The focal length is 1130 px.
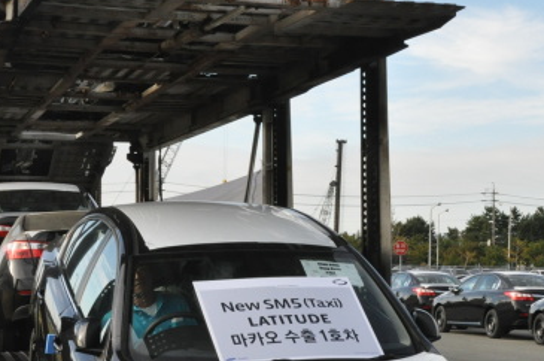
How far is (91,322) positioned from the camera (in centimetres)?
522

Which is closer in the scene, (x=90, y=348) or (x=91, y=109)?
(x=90, y=348)

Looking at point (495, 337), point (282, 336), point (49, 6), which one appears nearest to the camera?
point (282, 336)

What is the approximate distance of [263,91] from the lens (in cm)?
902

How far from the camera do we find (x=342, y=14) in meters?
6.88

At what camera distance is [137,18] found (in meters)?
6.80

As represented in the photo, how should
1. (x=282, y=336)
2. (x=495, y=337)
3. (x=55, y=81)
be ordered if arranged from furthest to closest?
(x=495, y=337) > (x=55, y=81) > (x=282, y=336)

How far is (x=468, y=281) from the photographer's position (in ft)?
87.0

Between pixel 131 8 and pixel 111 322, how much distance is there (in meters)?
2.13

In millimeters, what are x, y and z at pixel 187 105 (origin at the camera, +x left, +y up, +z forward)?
(754, 668, 10140)

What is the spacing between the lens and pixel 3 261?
29.6 ft

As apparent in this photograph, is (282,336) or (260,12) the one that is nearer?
(282,336)

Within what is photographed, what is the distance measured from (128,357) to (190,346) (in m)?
0.28

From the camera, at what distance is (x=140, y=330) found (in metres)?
5.17

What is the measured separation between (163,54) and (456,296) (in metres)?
19.5

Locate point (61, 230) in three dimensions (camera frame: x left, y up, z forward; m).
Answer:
(1.66, -0.40, 9.03)

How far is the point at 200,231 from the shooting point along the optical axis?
583 centimetres

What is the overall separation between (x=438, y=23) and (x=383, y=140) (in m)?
0.96

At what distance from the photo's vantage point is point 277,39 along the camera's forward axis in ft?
25.1

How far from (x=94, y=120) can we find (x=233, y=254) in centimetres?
591

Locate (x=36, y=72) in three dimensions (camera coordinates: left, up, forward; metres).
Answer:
(1.73, 0.79, 8.47)

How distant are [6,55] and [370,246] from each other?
281cm

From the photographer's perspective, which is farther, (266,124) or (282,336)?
(266,124)
